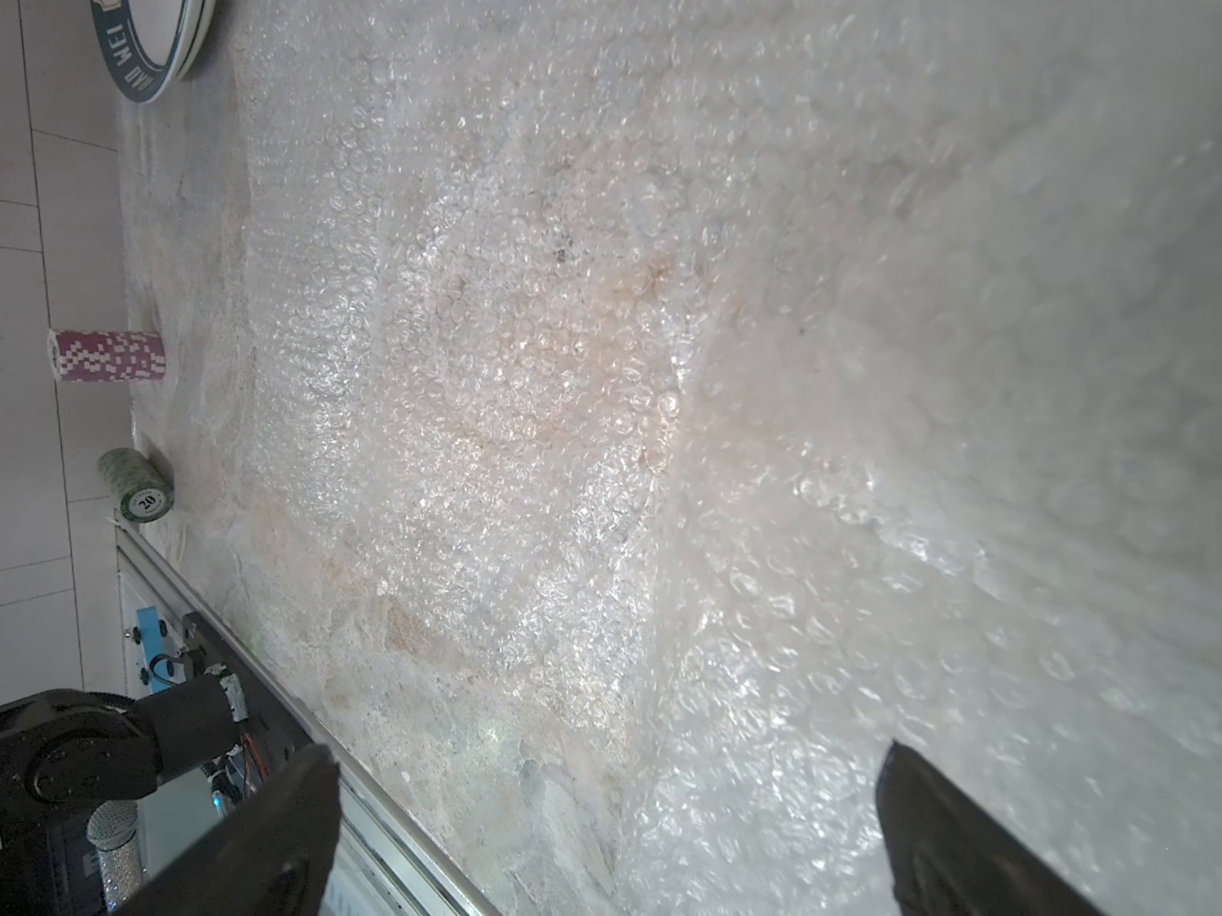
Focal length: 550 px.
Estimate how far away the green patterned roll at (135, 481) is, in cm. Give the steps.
Actual size: about 7.6 cm
Edges: (119, 448), (155, 519)
Size in pixels = sqrt((155 - 119)^2 + (519 - 448)^2) = 80 px
Depth = focal length * actual size / size in pixels = 550 * 7.6 / 80 = 52.2 cm
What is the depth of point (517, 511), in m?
0.253
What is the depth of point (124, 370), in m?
0.479
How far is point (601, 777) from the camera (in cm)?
24.2
